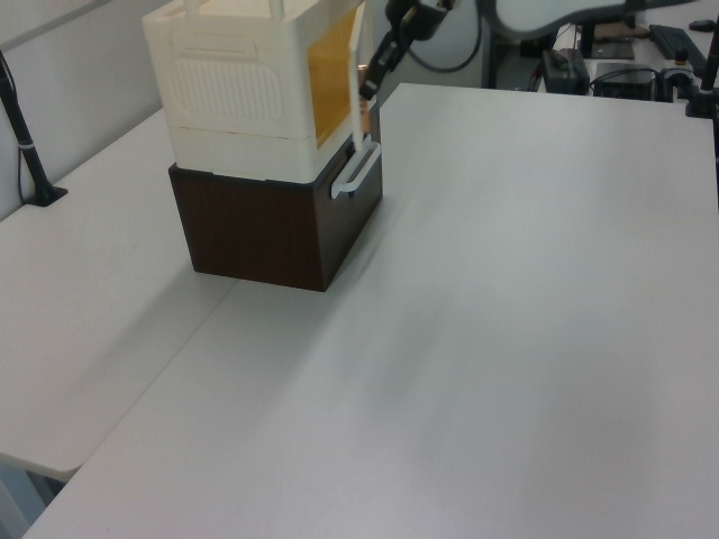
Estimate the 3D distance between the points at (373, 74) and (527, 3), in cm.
27.3
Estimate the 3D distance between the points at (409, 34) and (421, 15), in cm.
3.2
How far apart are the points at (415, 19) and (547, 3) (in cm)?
19.9
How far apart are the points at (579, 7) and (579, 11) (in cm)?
0.6
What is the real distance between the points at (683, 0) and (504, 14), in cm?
18.8
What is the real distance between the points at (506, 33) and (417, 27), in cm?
15.2
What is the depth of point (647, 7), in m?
0.739
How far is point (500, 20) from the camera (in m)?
0.763
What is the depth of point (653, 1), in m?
0.734
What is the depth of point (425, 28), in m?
0.895
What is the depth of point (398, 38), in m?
0.908
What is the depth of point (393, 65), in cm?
95.5
